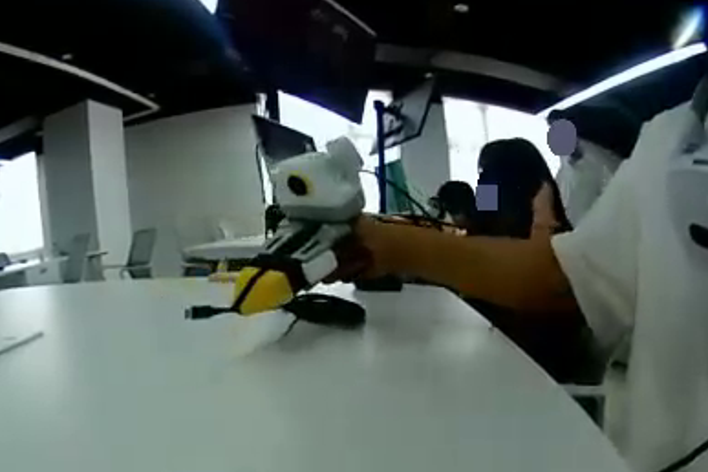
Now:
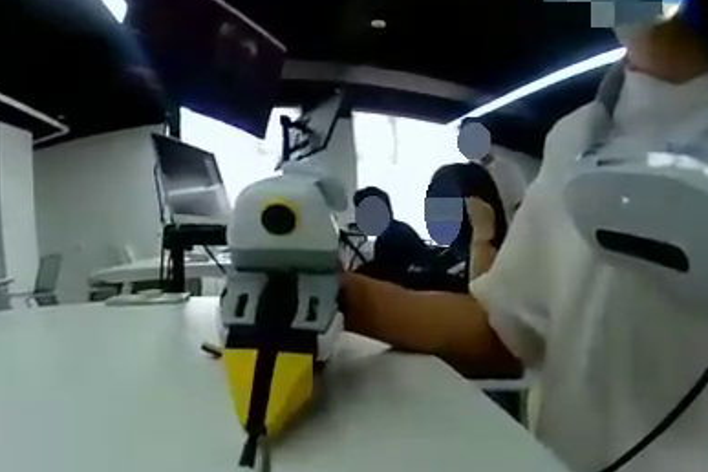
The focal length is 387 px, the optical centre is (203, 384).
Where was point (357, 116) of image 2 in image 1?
[447, 102]
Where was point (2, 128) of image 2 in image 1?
[91, 106]
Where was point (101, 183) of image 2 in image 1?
[195, 161]
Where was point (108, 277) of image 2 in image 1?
[204, 253]
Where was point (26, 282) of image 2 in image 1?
[120, 255]
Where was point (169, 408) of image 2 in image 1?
[284, 376]
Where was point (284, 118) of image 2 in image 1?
[377, 102]
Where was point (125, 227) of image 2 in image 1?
[223, 205]
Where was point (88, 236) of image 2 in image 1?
[182, 213]
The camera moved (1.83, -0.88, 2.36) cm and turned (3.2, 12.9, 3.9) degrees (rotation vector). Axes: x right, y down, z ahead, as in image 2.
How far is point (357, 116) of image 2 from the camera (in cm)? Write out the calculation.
Same point in image 1: (447, 102)
Lens distortion: too large to triangulate
Depth ≈ 356.6 cm
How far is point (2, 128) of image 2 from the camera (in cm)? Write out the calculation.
Same point in image 1: (91, 106)
Lens distortion: too large to triangulate
Depth ≈ 310.2 cm
